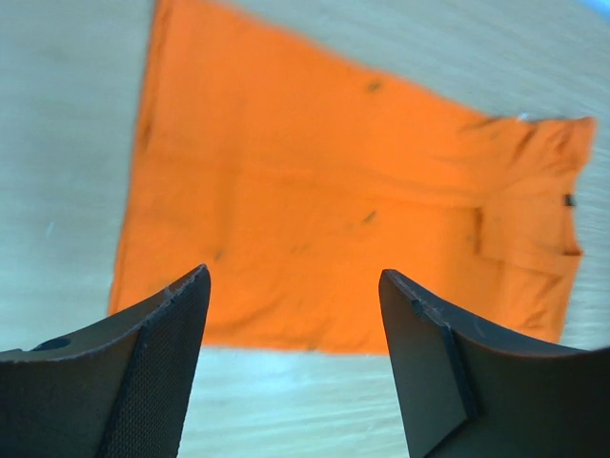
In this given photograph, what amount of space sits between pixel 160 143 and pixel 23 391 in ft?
0.932

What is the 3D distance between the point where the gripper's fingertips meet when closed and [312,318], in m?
0.232

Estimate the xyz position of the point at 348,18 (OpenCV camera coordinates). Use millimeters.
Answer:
(43, -216, 378)

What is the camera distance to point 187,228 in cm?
31.6

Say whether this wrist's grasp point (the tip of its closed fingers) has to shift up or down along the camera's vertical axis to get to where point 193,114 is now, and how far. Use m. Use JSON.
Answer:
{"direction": "up", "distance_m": 0.116}

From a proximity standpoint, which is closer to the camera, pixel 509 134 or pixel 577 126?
pixel 509 134

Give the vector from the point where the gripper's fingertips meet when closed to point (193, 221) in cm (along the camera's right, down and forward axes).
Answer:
(-9.3, -2.6, 16.9)

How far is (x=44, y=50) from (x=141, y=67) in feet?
0.213

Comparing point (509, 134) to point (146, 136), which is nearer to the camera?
point (146, 136)

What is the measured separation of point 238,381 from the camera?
13.45 inches

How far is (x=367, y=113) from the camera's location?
0.389 meters

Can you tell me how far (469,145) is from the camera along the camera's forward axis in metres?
0.453

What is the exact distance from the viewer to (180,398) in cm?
11.4

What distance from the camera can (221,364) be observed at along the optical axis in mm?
334

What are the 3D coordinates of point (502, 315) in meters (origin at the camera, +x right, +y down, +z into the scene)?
(0.261, 0.112, 0.492)

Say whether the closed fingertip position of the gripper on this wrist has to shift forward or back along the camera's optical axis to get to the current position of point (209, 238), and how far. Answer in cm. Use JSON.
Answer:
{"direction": "forward", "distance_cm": 17.5}

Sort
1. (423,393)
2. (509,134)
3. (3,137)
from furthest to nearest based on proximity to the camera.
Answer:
(509,134) → (3,137) → (423,393)

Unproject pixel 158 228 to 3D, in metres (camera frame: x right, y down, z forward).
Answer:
(-0.121, -0.002, 0.307)

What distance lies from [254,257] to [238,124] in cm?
11.9

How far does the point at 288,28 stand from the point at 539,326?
1.671 ft

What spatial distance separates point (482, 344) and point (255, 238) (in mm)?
281

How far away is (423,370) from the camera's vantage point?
10.0cm

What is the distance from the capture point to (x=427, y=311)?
3.90 inches

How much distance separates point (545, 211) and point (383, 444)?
15.09 inches

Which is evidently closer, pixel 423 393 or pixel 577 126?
pixel 423 393

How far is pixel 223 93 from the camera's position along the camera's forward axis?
0.325m

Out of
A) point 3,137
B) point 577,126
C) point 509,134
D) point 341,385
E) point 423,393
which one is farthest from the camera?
point 577,126
